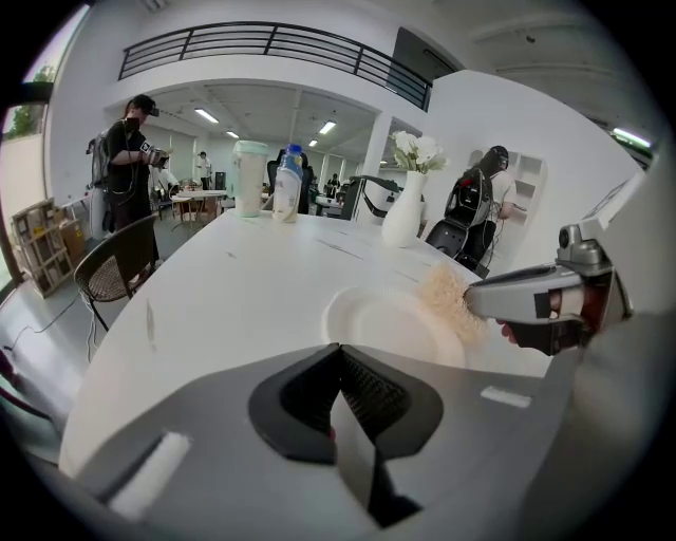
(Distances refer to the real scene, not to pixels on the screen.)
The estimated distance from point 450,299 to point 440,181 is 285 cm.
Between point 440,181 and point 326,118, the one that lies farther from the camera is point 326,118.
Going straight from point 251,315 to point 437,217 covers 274 cm.
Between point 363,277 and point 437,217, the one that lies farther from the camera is point 437,217.
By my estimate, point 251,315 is 14 cm from the camera.
